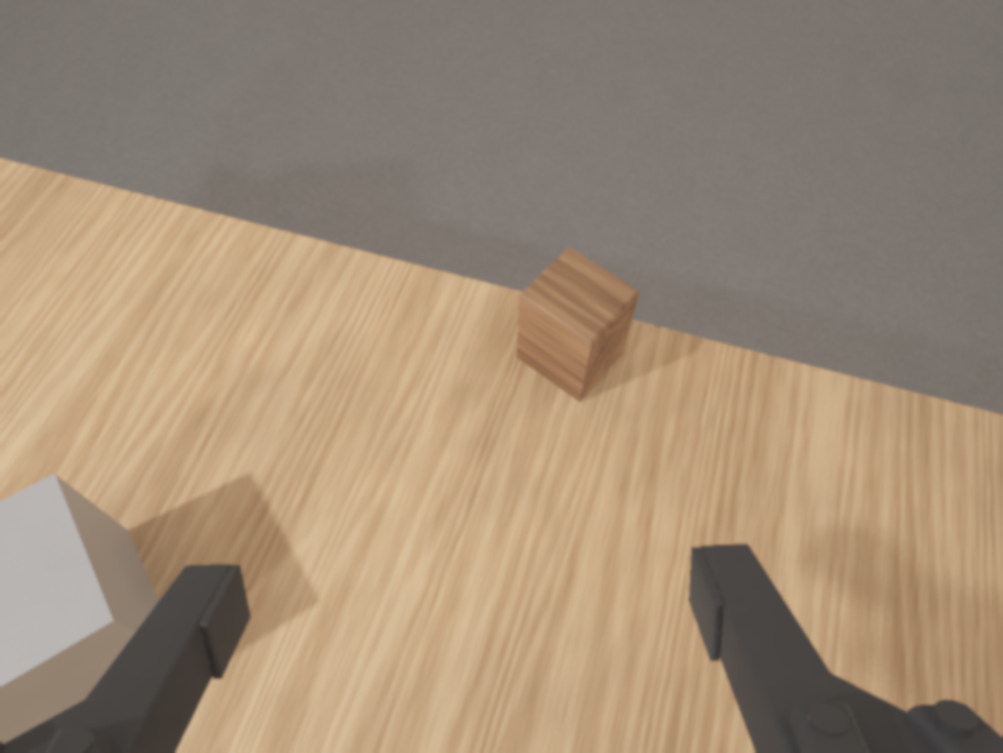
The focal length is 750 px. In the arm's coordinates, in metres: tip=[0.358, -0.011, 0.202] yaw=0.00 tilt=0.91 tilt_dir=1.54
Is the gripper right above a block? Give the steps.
Block: pixel (61, 601)
Where the gripper would land, going straight down: (481, 697)
Gap right in the image ≈ -0.122 m
Gap up in the image ≈ 0.022 m
Image right, in the arm's axes = (cos(yaw), sin(yaw)) = (cos(0.00), sin(0.00)) = (1.000, 0.000)
Image up, in the arm's axes = (-sin(yaw), cos(yaw)) = (0.000, 1.000)
Move = gap right × image right + gap up × image up = -0.122 × (1.000, 0.000) + 0.022 × (0.000, 1.000) = (-0.122, 0.022) m
New position = tip + move = (0.358, -0.011) + (-0.122, 0.022) = (0.236, 0.011) m
Length of the move = √((-0.122)² + 0.022²) = 0.124 m
Lined up (within 0.02 m)? 0.124 ≥ 0.02, so no
